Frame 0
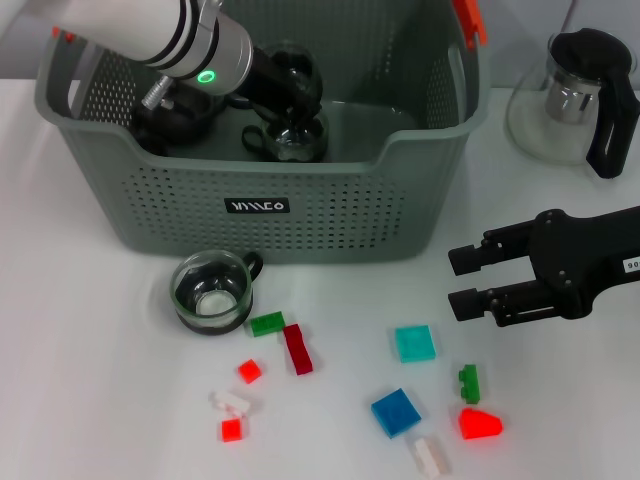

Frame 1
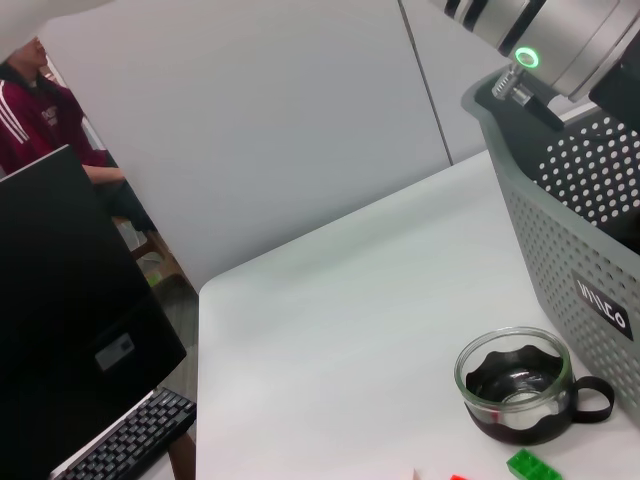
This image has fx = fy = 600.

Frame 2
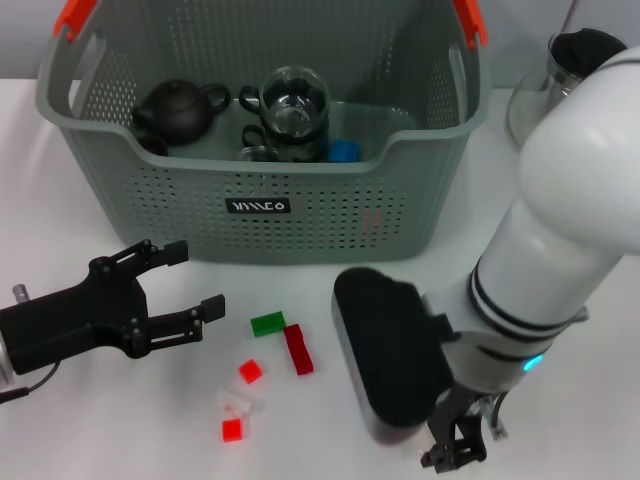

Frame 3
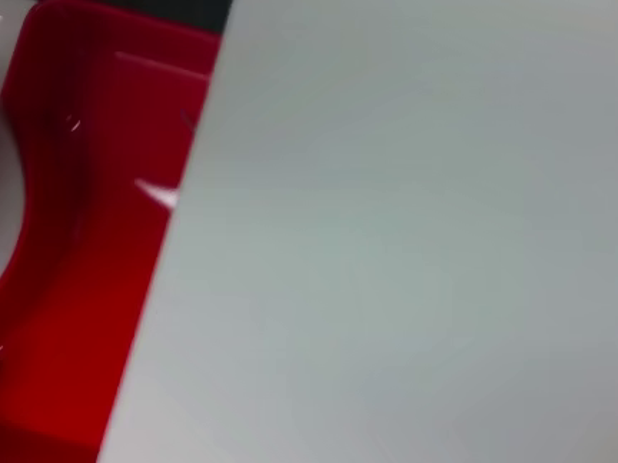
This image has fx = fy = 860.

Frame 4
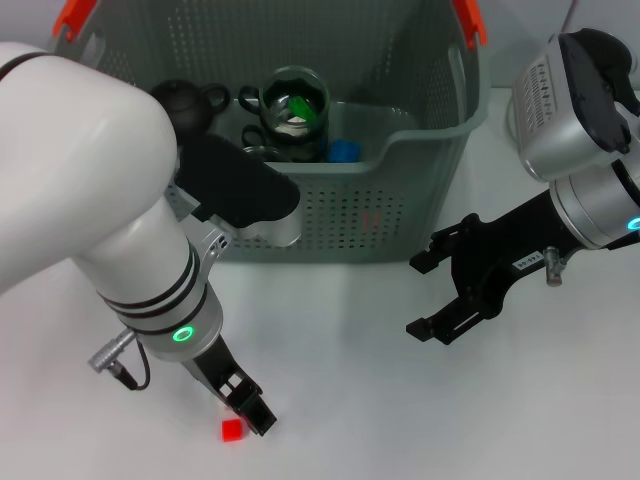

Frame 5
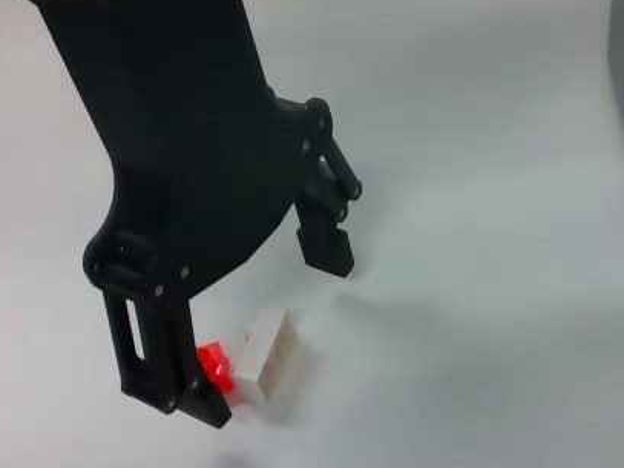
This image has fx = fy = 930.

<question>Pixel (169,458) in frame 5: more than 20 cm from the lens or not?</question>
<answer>yes</answer>
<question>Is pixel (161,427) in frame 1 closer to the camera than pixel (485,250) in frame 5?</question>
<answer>no</answer>
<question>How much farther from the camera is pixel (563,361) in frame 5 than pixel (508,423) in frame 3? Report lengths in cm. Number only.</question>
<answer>11.9</answer>
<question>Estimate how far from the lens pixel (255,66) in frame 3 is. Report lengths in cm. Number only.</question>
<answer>20.8</answer>
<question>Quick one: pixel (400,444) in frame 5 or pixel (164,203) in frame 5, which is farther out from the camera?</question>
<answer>pixel (400,444) in frame 5</answer>
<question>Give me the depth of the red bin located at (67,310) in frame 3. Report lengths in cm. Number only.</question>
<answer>71.4</answer>
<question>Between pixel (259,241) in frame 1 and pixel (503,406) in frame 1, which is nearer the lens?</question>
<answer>pixel (503,406) in frame 1</answer>
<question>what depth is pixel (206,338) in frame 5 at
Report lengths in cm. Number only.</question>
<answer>34.7</answer>
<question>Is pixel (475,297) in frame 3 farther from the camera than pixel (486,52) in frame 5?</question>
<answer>no</answer>
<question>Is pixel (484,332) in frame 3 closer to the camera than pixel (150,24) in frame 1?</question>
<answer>yes</answer>
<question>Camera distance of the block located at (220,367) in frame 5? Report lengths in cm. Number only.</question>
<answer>32.8</answer>
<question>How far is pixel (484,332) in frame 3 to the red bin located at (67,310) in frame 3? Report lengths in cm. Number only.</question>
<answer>56.9</answer>
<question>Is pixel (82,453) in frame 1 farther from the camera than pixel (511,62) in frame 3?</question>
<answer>yes</answer>
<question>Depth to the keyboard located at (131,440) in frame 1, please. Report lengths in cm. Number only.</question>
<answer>86.2</answer>
